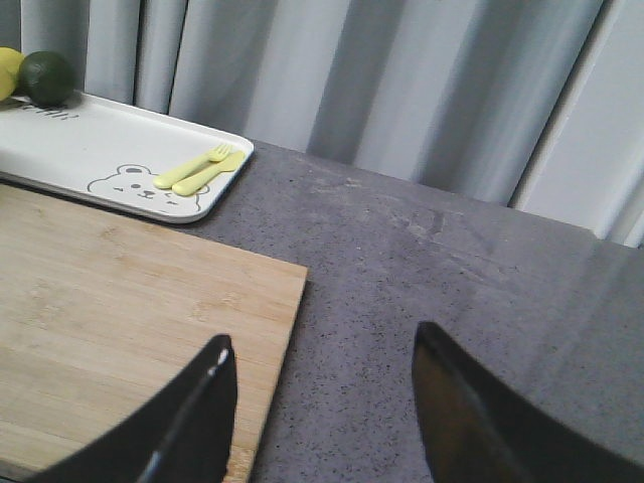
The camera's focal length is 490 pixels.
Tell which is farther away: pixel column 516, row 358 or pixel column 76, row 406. pixel column 516, row 358
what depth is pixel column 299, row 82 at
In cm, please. 74.1
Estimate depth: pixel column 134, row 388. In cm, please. 29.4
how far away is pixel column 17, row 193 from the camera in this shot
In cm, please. 44.3
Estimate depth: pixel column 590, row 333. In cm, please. 49.4
